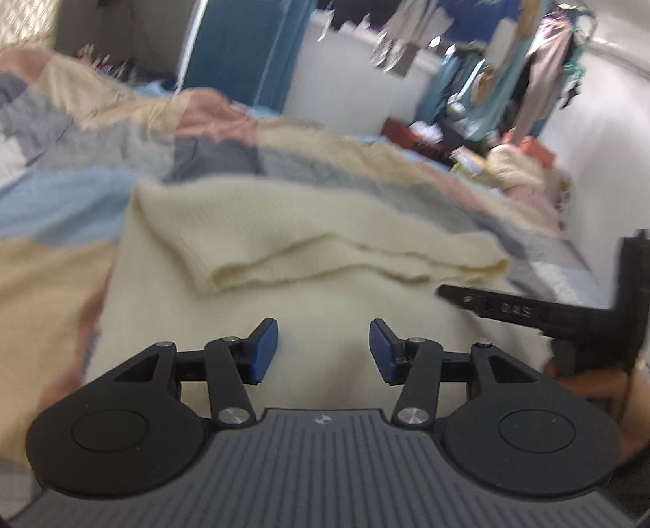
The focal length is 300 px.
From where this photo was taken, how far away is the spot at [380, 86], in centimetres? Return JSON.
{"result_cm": 205.5}
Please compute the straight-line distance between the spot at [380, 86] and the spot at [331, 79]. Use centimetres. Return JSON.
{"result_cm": 38.9}
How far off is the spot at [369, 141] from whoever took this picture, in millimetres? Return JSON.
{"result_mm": 766}
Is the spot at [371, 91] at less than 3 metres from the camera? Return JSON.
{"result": true}
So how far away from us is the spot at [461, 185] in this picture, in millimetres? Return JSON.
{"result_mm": 786}
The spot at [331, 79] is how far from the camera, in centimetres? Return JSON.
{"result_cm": 197.1}
